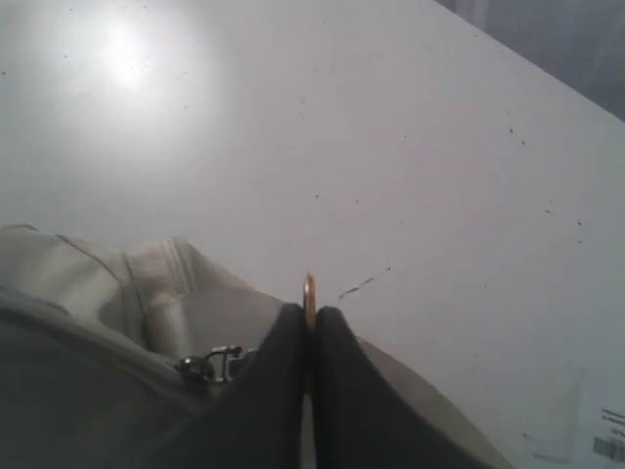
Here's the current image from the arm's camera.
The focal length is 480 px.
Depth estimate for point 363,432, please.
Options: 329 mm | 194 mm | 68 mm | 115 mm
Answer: 68 mm
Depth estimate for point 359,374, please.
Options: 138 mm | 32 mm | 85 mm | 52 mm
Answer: 85 mm
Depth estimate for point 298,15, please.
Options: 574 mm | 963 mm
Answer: 574 mm
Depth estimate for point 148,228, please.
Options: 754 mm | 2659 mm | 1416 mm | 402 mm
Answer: 402 mm
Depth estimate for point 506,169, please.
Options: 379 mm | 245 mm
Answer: 379 mm
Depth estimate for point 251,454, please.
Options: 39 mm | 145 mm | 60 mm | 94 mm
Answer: 60 mm
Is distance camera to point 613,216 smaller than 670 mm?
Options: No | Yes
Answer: Yes
